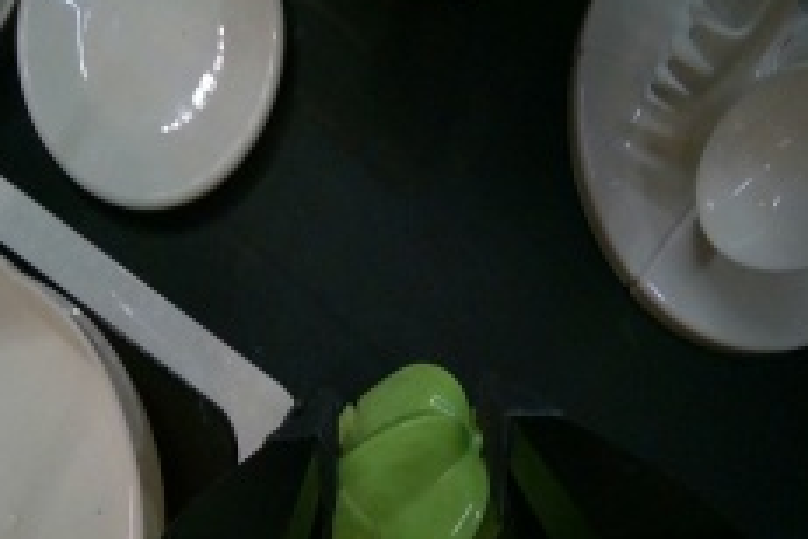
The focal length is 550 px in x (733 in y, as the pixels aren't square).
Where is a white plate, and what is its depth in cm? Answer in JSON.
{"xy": [148, 40], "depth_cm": 21.1}
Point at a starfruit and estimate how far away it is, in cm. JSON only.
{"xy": [397, 502], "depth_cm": 13.8}
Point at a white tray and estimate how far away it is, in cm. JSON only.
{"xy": [36, 425], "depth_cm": 18.8}
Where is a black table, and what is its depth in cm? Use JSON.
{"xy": [417, 232], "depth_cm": 20.8}
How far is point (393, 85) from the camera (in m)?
0.212
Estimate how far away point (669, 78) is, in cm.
16.2
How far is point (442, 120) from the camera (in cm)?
21.1
